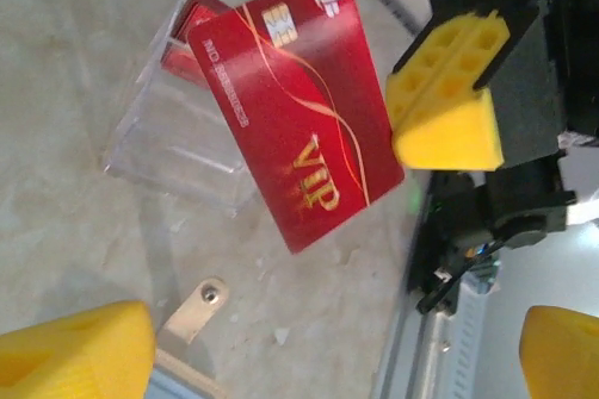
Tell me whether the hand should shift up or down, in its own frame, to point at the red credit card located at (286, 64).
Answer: Up.
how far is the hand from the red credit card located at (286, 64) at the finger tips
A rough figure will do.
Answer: 9 cm.
